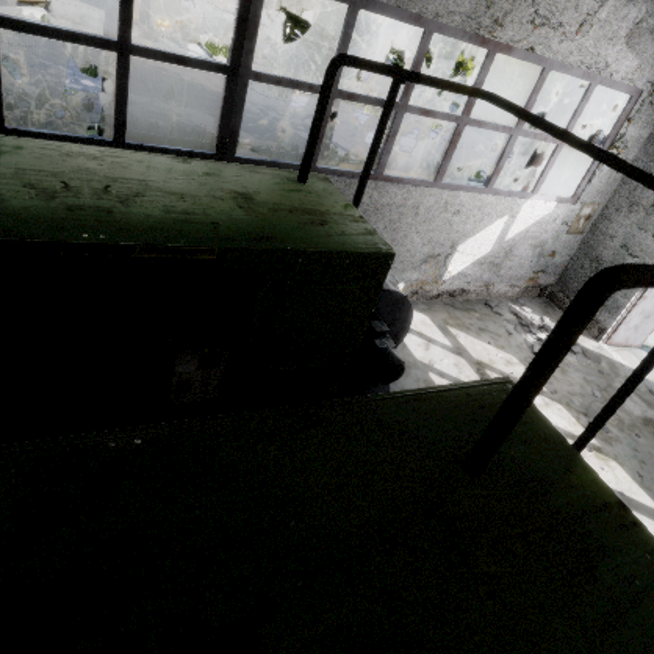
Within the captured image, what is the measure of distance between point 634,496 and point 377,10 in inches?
325

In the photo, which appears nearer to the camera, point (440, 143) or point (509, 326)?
point (509, 326)

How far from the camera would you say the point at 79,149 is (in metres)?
5.27

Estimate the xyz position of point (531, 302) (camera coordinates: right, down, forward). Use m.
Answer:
(5.14, -0.64, 12.43)

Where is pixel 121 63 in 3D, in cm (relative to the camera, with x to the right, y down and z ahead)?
(-244, -315, 587)

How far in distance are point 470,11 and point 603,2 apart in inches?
104

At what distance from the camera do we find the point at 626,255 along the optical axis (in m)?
11.0

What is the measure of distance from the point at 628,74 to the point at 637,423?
6.61m

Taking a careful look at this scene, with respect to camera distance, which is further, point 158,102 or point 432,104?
point 432,104

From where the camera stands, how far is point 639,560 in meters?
3.04

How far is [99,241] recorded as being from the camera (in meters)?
4.07

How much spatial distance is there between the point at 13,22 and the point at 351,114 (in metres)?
19.7

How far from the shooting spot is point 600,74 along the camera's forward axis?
880 cm

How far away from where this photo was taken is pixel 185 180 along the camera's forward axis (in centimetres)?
540

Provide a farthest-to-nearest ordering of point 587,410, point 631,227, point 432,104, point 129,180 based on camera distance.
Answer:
point 432,104
point 631,227
point 587,410
point 129,180

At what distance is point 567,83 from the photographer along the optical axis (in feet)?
36.9

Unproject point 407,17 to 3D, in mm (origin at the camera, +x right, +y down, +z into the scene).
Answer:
(1143, -4359, 6824)

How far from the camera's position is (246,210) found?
5251mm

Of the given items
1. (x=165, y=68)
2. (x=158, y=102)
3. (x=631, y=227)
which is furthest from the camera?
(x=165, y=68)

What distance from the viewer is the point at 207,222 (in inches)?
189

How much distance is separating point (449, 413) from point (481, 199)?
7.15 meters

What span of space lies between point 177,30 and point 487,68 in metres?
23.1
